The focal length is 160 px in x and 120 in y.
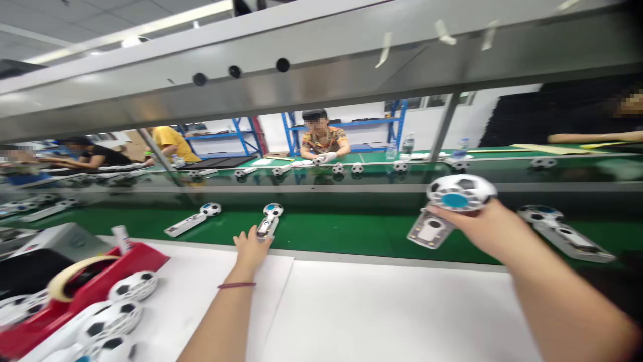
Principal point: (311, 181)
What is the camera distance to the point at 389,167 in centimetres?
120.3

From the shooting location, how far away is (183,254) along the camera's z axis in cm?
41.3

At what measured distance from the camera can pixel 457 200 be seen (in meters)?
0.201

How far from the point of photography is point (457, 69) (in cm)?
71.8

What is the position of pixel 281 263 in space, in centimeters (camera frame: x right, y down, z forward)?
(-6.7, 24.5, 35.6)

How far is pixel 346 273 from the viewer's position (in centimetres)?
31.7

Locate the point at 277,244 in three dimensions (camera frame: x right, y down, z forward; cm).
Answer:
(-9.4, 22.8, 43.7)

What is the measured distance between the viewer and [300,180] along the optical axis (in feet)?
13.041

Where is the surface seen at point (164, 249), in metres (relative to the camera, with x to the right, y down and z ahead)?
(-0.408, 0.249, 0.437)

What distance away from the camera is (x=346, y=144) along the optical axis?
1224 mm

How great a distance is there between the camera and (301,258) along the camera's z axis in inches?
14.56

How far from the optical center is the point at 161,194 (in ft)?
4.713
